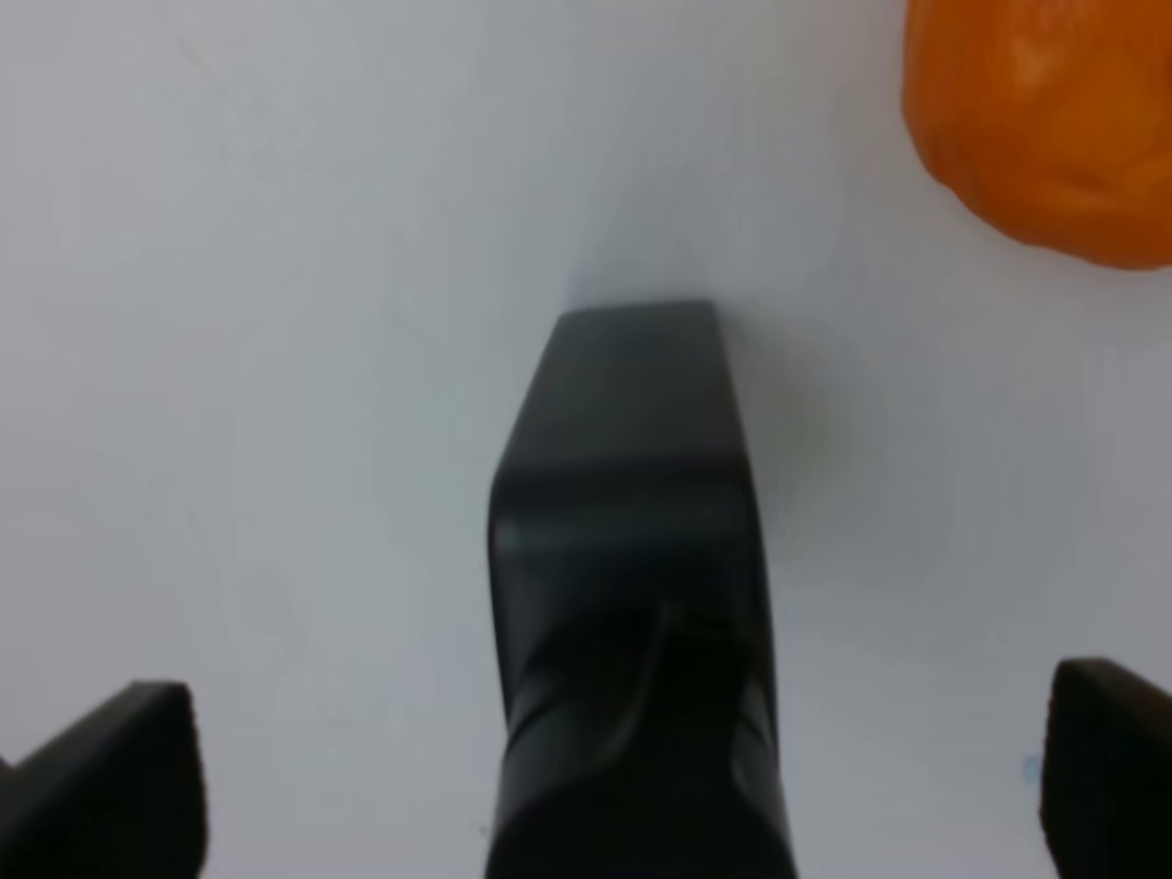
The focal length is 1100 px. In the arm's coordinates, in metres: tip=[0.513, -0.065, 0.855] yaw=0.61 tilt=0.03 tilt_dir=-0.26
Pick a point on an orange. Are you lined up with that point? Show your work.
Orange: pixel (1053, 129)
Where the gripper would land: (627, 729)
Gap right in the image: about 0.066 m
Gap up in the image: about 0.053 m
Image right, in the arm's axes = (cos(yaw), sin(yaw)) = (cos(0.61), sin(0.61)) = (0.820, 0.573)
Image up, in the arm's axes = (-sin(yaw), cos(yaw)) = (-0.573, 0.820)
Move = gap right * image right + gap up * image up = 0.066 * (0.820, 0.573) + 0.053 * (-0.573, 0.820) = (0.024, 0.081) m
Target = tip + move = (0.513, -0.065) + (0.024, 0.081) = (0.537, 0.016) m
Length of the move = sqrt(0.024^2 + 0.081^2) = 0.084 m
Lined up (within 0.02 m)? 0.084 >= 0.02, so no
